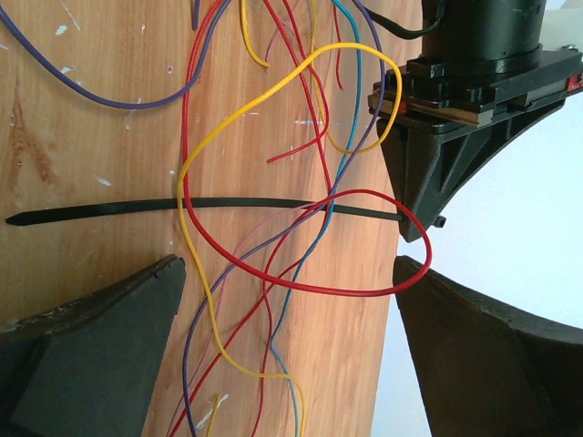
The z-distance from the camera to the surface at column 76, row 347 is 8 cm.
The front-to-back separation from the surface at column 329, row 157 back to the surface at column 543, row 272 is 19 cm.
Measured in 3D, the distance from the surface at column 76, row 347 to the surface at column 329, row 157 is 23 cm.
The estimated depth of the surface at column 301, row 244 from the camera is 26 cm.
